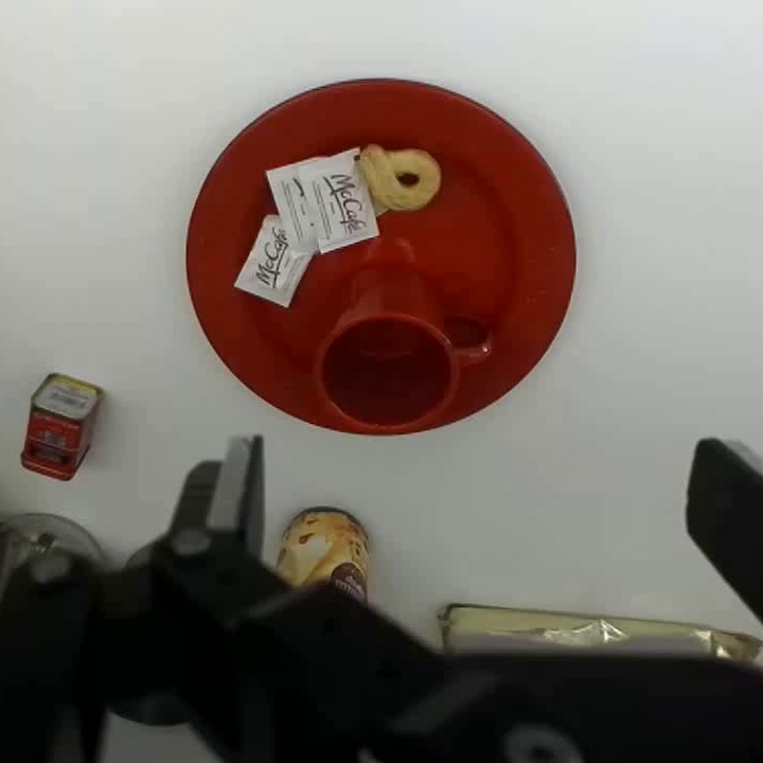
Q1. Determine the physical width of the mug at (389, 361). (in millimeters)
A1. around 87 mm

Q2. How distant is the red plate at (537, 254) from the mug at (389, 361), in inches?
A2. around 4.6 in

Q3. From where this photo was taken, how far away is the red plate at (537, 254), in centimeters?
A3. around 48.6 cm

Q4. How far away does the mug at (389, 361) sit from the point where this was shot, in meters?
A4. around 0.519 m

